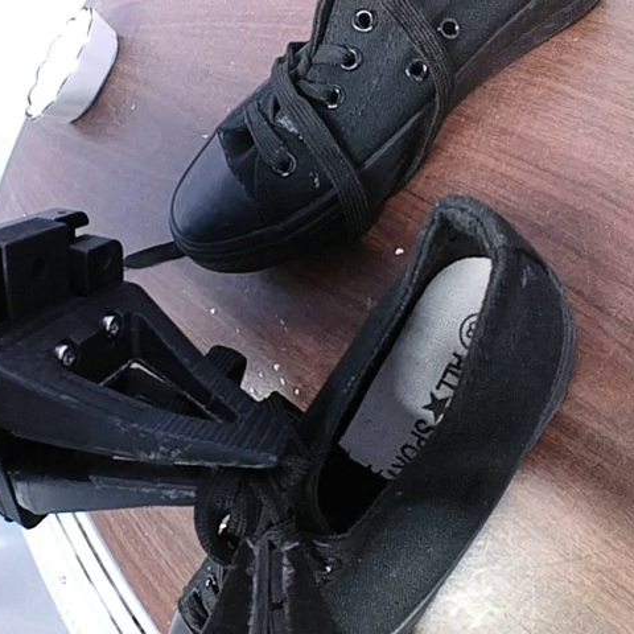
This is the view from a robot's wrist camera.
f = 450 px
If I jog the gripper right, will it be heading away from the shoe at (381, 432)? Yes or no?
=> no
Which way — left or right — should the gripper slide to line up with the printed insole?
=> right
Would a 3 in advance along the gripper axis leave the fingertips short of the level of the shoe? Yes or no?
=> no
